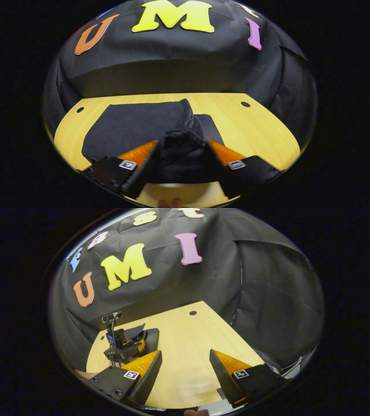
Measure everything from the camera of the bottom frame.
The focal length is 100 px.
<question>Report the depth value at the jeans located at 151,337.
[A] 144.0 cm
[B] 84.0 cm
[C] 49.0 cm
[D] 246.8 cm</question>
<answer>[C]</answer>
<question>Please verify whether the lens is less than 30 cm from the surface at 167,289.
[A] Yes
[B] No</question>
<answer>[B]</answer>
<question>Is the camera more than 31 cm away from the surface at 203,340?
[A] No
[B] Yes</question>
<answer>[B]</answer>
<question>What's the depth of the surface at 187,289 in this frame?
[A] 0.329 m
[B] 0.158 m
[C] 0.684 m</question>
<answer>[C]</answer>
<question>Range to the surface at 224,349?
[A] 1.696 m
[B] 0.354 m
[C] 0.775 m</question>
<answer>[B]</answer>
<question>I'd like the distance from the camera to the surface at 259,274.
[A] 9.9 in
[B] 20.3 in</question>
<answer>[B]</answer>
